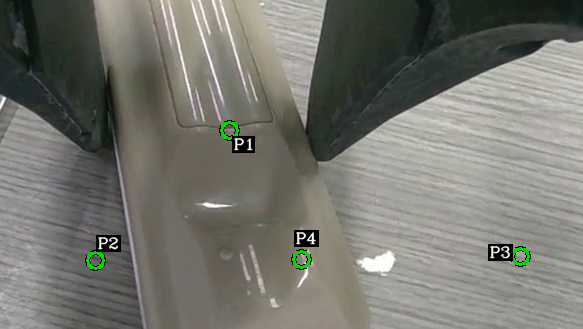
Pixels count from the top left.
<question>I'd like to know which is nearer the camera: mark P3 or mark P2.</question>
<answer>mark P2</answer>
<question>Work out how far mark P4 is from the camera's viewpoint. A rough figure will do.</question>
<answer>5 in</answer>
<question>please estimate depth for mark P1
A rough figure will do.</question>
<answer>5 in</answer>
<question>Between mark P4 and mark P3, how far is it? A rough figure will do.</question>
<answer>3 in</answer>
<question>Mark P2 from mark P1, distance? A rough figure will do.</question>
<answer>2 in</answer>
